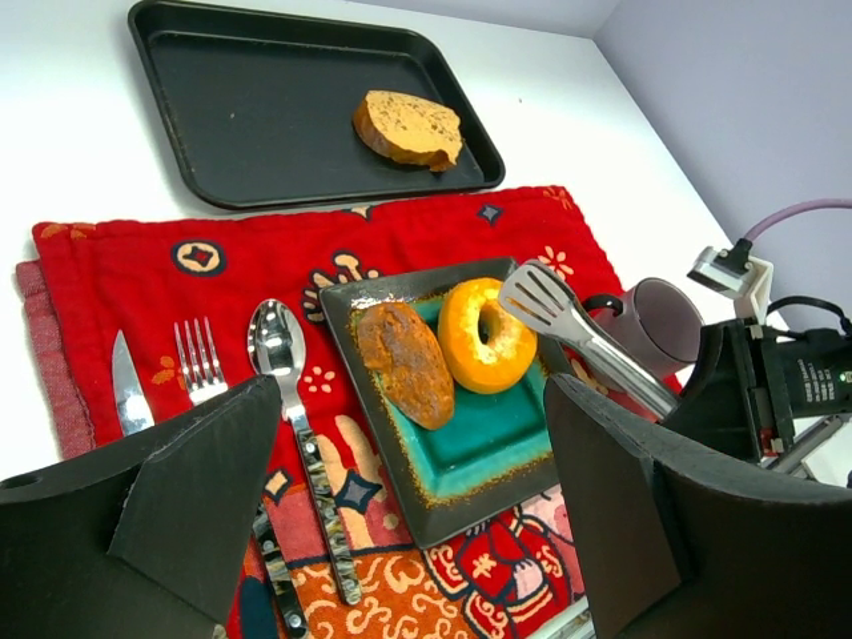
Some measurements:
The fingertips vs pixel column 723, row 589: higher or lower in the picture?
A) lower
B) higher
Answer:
B
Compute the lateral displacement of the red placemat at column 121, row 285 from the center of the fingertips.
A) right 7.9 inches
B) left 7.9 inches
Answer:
B
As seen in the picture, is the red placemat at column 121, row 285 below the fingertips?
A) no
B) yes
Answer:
A
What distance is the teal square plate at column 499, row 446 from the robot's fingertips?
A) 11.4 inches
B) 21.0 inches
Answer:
A
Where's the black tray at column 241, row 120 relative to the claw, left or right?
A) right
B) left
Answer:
B
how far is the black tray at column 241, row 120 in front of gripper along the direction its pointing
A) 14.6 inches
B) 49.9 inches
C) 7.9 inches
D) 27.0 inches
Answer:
A
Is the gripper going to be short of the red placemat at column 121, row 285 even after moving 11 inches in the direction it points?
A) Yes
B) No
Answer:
B
